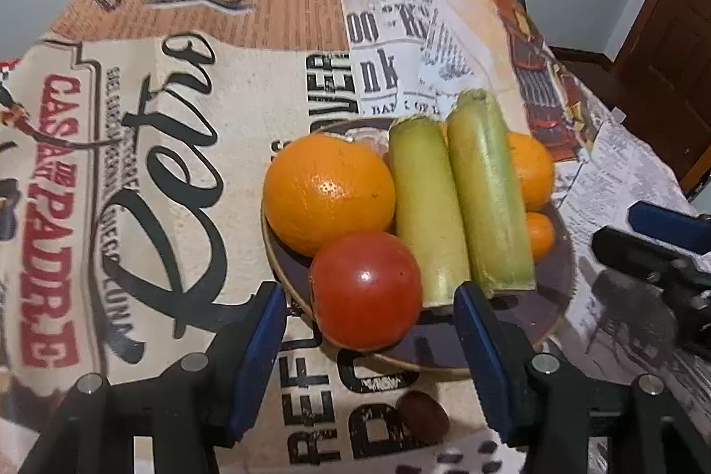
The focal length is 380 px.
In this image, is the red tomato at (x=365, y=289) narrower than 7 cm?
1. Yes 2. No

1

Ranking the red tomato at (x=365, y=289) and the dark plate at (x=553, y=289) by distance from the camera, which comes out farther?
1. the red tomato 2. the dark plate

2

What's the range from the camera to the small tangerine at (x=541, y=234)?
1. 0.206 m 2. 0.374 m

1

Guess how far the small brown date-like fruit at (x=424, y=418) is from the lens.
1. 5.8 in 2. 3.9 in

1

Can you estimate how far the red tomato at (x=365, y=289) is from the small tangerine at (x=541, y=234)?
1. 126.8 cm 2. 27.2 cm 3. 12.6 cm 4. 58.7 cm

3

